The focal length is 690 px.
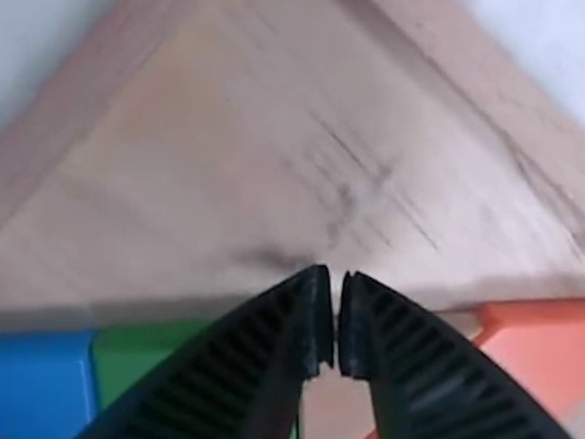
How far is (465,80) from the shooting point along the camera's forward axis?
10.8 cm

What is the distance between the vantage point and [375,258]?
122 millimetres

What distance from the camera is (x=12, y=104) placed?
11.5 cm

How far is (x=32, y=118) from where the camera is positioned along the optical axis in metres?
0.111

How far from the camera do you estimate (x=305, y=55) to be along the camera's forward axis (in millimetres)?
111

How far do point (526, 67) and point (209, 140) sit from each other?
0.055 metres

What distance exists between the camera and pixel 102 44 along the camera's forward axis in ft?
0.355

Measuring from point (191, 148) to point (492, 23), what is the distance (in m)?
0.054

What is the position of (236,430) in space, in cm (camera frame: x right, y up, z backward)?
(-0.7, -2.7, -8.9)

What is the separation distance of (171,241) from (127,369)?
22mm

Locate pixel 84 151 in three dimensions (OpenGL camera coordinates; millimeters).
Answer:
(-34, 11, -116)

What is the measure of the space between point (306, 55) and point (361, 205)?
0.027m

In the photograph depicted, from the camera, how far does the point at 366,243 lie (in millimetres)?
121

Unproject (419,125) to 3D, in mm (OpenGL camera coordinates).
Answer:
(21, 16, -114)

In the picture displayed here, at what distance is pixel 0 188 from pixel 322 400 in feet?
0.218

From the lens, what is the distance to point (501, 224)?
0.120 m

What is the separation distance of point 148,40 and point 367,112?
0.036 meters

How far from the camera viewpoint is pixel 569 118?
110mm
